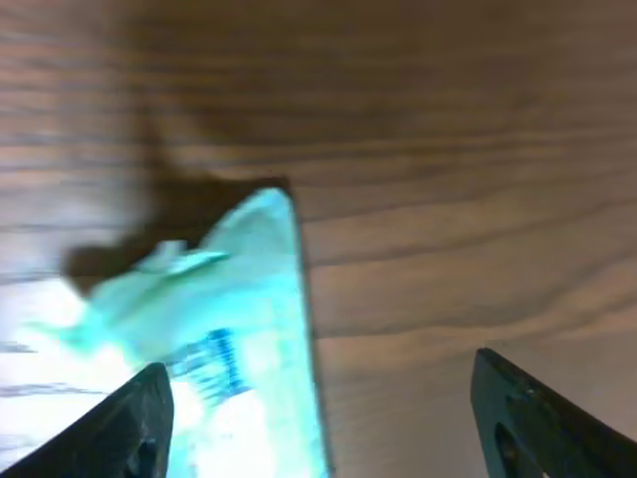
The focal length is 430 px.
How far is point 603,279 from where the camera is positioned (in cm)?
18.4

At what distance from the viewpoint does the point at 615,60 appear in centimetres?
15.4

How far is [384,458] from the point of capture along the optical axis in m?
0.178

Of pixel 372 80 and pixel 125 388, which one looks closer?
pixel 125 388

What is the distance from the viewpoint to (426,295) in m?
0.160

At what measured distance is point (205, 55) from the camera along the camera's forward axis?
11.5cm

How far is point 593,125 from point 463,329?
90 mm

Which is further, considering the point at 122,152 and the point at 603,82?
the point at 603,82

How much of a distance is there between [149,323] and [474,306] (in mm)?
118

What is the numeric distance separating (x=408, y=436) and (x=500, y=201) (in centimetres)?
10.2

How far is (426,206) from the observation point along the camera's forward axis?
149 mm

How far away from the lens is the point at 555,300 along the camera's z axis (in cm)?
18.0

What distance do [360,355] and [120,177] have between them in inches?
3.99

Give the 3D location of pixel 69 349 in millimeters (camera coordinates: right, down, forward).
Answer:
(-75, 33, 128)

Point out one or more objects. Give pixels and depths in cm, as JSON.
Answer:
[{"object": "bench", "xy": [527, 158], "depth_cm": 15.5}, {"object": "teal packet", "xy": [220, 359], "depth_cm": 13.6}]

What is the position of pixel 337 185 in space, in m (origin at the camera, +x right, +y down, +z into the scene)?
(0.006, -0.017, 0.137)

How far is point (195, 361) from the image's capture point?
0.439 ft

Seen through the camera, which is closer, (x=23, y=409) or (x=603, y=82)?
(x=23, y=409)
